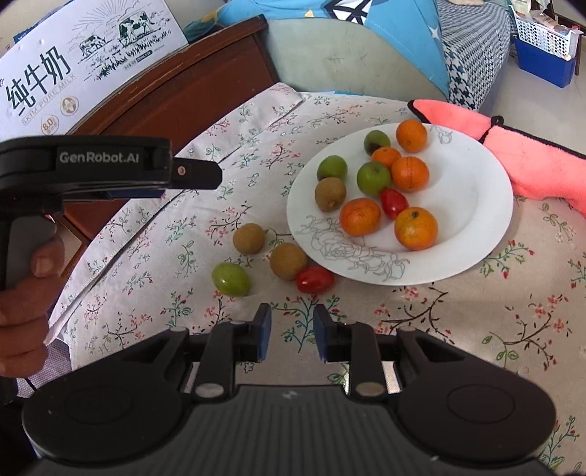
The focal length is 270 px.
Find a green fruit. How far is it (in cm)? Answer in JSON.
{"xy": [231, 278], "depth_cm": 20.9}
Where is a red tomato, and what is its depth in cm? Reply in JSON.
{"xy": [314, 279], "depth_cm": 18.8}
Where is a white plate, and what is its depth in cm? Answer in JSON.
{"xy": [476, 219], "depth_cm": 17.0}
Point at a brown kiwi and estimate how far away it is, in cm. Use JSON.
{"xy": [329, 193], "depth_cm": 22.4}
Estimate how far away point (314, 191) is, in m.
0.255
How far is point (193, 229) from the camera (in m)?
0.299
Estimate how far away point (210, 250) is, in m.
0.269
